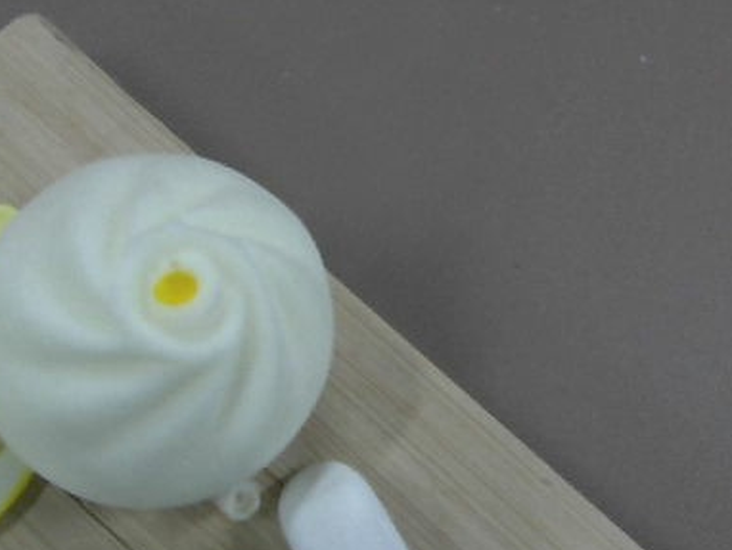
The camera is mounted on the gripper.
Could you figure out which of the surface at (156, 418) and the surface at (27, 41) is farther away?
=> the surface at (27, 41)
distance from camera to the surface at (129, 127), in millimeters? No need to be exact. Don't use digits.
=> one hundred seventy-seven millimetres
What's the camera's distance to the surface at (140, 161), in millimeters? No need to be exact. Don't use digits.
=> one hundred forty-five millimetres
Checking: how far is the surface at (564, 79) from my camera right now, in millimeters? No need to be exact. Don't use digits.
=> two hundred twenty-six millimetres
